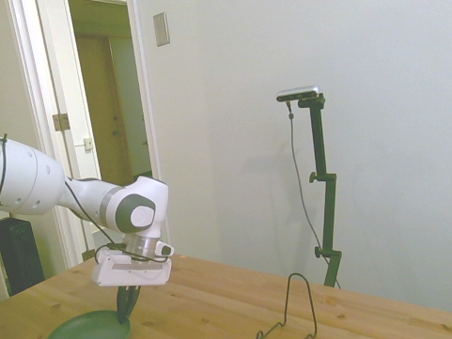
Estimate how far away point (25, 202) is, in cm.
55.6
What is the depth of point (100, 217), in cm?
76.8
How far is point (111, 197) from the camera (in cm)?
75.6
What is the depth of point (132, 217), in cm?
75.0
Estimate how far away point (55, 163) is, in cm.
59.8
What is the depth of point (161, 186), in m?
0.826
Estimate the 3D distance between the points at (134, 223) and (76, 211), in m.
0.141
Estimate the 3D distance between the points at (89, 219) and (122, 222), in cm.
9.9
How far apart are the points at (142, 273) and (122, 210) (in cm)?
20.3
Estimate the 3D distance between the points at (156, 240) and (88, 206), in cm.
17.2
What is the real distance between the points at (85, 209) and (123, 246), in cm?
12.0
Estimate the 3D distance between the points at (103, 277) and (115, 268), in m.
0.032
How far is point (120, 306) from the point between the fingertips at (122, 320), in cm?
4.0
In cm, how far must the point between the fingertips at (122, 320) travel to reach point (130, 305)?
4.4
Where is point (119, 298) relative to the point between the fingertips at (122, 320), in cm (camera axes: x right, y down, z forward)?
-0.5, -5.7, -1.3
